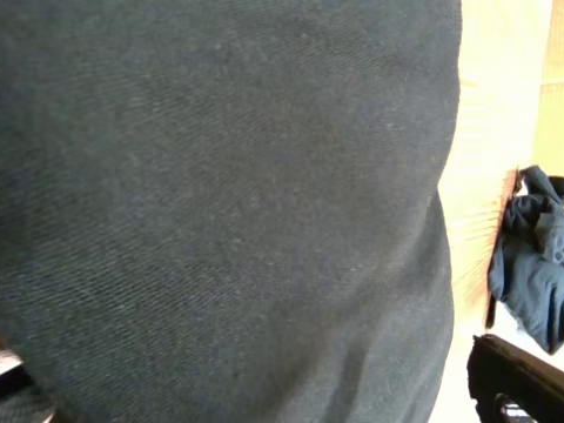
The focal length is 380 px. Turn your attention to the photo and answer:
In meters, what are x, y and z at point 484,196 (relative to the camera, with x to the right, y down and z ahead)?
(0.232, -0.017, 0.426)

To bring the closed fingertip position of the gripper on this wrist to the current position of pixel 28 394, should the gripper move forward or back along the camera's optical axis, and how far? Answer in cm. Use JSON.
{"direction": "back", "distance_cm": 2.8}

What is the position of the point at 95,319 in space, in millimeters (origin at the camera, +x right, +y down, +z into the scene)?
(-40, 23, 83)

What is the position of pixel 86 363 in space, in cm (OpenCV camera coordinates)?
(-4.3, 3.3, 8.5)

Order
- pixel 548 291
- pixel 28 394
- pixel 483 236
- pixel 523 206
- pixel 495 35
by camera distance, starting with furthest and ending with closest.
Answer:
pixel 523 206, pixel 548 291, pixel 483 236, pixel 495 35, pixel 28 394

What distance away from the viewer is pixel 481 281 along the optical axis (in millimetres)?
482

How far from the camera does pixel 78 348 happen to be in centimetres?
7.9

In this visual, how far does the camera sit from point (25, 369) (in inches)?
2.83

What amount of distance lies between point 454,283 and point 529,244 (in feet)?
0.779

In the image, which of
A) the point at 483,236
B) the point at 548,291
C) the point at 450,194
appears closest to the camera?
the point at 450,194

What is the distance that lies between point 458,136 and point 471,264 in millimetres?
174

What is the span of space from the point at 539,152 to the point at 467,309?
433 millimetres

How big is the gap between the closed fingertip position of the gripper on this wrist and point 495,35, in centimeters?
41.0

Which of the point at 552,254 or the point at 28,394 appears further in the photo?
the point at 552,254

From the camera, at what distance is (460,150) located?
326mm

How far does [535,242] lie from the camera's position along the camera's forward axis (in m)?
0.513

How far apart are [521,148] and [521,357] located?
626mm

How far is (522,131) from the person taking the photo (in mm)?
578

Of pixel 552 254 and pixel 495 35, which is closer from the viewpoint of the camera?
pixel 495 35

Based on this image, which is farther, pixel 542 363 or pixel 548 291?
pixel 548 291

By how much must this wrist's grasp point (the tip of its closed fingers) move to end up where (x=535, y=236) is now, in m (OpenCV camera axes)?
(0.348, 0.001, 0.417)

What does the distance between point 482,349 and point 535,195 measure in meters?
0.578

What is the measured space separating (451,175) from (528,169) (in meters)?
0.369

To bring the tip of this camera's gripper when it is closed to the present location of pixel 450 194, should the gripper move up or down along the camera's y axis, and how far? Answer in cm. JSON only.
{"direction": "up", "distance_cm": 4.8}

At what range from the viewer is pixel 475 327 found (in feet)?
1.626

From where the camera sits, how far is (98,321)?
0.084m

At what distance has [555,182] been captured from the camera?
0.589 m
